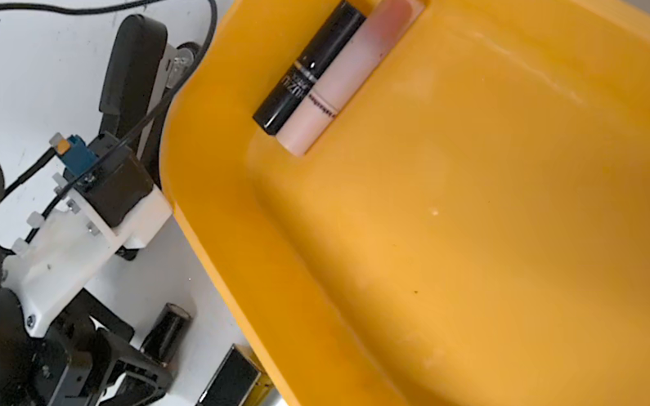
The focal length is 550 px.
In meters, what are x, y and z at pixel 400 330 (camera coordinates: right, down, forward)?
(0.031, 0.056, 0.276)

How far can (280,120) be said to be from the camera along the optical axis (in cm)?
32.2

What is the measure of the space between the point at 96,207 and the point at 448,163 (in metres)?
0.169

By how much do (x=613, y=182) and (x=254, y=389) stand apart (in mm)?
176

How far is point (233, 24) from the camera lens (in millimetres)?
297

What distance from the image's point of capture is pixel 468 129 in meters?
0.292

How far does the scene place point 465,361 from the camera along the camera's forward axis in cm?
26.2

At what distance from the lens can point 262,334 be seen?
23.7cm

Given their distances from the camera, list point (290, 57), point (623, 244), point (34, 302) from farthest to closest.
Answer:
point (290, 57), point (623, 244), point (34, 302)

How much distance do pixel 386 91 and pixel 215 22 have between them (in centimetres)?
14.9

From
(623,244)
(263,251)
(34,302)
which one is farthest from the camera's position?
(263,251)

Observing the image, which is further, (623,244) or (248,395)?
(248,395)

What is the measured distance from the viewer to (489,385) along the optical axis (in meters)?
0.256

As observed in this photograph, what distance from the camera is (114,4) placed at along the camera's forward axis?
0.459 metres

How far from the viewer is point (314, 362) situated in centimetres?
25.0

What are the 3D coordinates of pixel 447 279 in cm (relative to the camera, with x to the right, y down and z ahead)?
(5.1, 3.3, 27.5)

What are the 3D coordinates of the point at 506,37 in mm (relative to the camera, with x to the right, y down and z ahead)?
(77, -71, 294)

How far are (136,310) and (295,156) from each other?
0.469 ft

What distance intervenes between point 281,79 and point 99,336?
17.0 cm

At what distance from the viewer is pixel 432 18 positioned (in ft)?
1.037

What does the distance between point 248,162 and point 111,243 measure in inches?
4.28

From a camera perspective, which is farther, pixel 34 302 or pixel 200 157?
pixel 200 157
